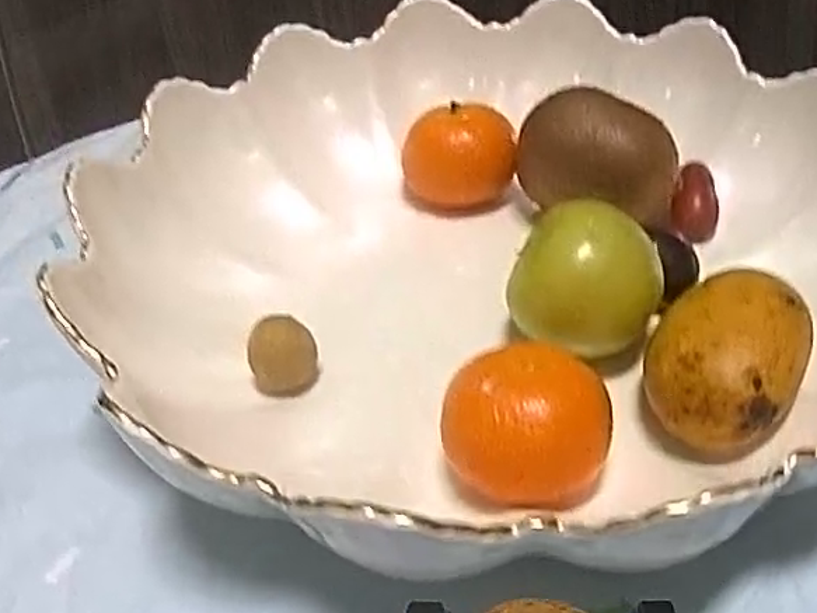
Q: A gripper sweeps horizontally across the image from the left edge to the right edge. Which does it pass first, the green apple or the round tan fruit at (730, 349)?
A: the green apple
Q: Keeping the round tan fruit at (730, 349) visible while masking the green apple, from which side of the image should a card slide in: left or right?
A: left
